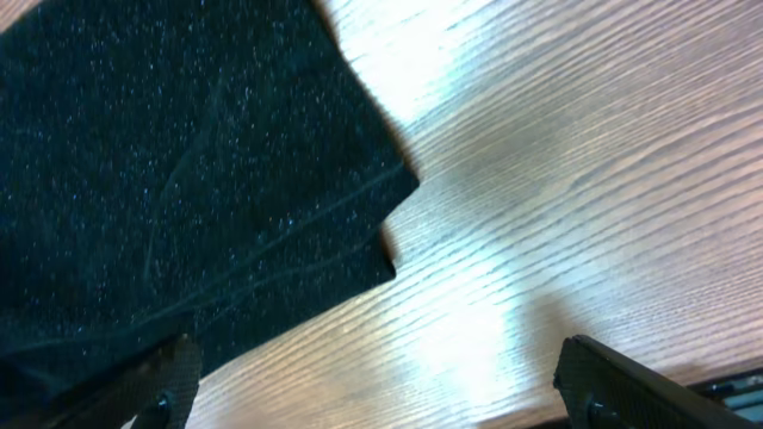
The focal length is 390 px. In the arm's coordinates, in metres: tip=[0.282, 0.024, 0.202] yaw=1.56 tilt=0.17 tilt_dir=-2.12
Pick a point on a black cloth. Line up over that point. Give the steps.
Black cloth: at (179, 179)
Where the gripper would land: (421, 166)
Offset right in the picture ≈ -0.202 m
Offset up in the picture ≈ -0.018 m
Picture right, in the arm's axes = (cos(yaw), sin(yaw)) = (cos(1.56), sin(1.56)) = (0.011, 1.000)
Picture up, in the arm's axes = (-sin(yaw), cos(yaw)) = (-1.000, 0.011)
Move = offset right × picture right + offset up × picture up = -0.202 × (0.011, 1.000) + (-0.018) × (-1.000, 0.011) = (0.016, -0.202) m
New position = tip + move = (0.282, 0.024) + (0.016, -0.202) = (0.298, -0.178) m
Distance to move = √(0.016² + (-0.202)²) = 0.203 m
Already lined up (within 0.02 m)? 0.203 ≥ 0.02, so no
